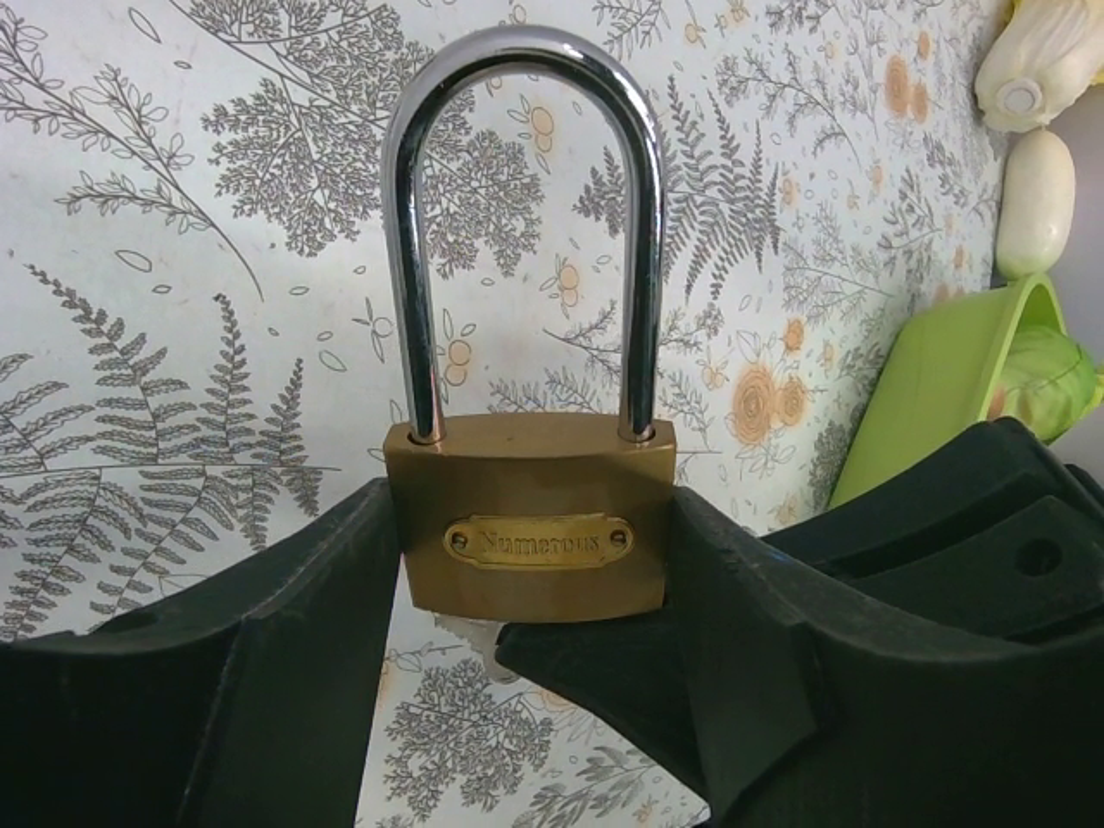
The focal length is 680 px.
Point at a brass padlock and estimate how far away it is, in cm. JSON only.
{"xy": [530, 513], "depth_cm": 13.3}
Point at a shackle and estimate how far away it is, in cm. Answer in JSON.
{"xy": [508, 50], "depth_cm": 9.9}
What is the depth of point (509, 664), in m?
0.161
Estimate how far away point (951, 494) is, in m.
0.142
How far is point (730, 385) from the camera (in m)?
0.355
